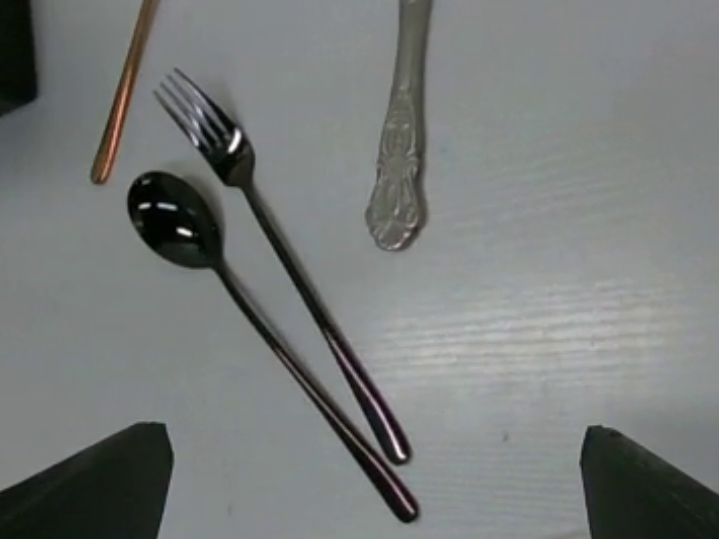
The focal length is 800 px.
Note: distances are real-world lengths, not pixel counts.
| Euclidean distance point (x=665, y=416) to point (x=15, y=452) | 36.3 cm. |
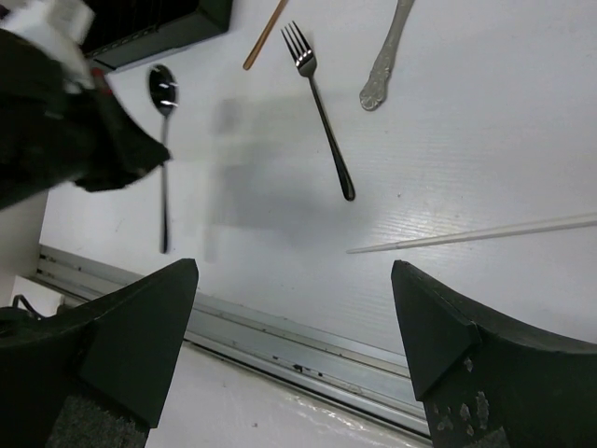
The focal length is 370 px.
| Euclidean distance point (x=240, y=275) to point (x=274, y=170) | 12.5 cm. |
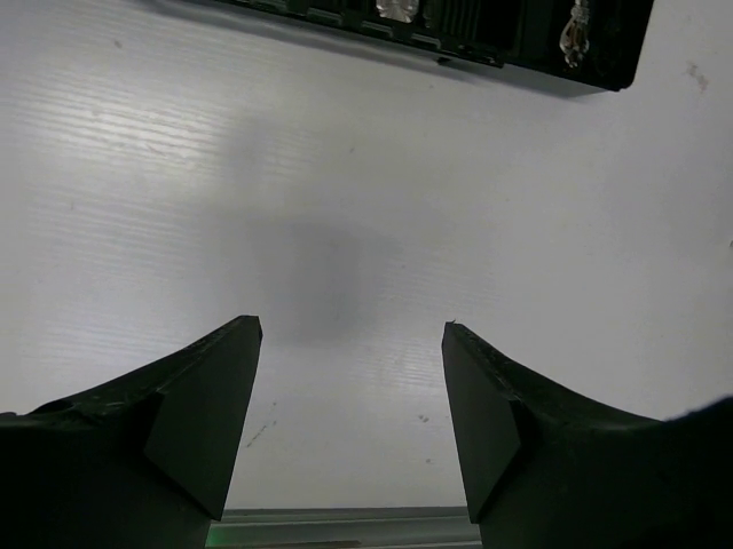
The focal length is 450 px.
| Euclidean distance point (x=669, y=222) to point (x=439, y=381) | 23.3 cm. |
